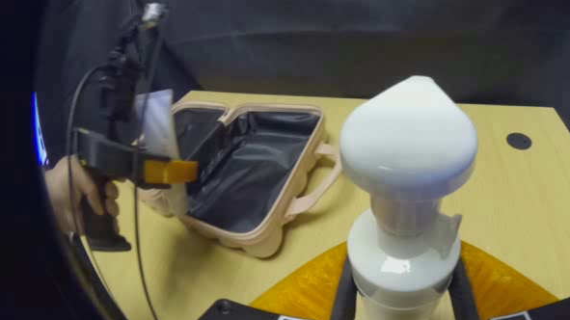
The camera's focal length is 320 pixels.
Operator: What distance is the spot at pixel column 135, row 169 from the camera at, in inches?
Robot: The camera sees the spot at pixel column 135, row 169 at a depth of 12.3 in.
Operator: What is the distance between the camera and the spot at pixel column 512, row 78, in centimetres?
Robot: The distance between the lens and the spot at pixel column 512, row 78 is 56.7 cm.
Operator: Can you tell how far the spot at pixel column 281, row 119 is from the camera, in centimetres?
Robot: The spot at pixel column 281, row 119 lies at roughly 63.2 cm from the camera.
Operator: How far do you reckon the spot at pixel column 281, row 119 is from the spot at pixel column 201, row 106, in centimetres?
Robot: The straight-line distance between the spot at pixel column 281, row 119 and the spot at pixel column 201, row 106 is 23.2 cm.
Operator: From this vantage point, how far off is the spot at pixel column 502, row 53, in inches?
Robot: The camera sees the spot at pixel column 502, row 53 at a depth of 21.1 in.
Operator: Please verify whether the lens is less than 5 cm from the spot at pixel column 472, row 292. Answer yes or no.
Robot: No
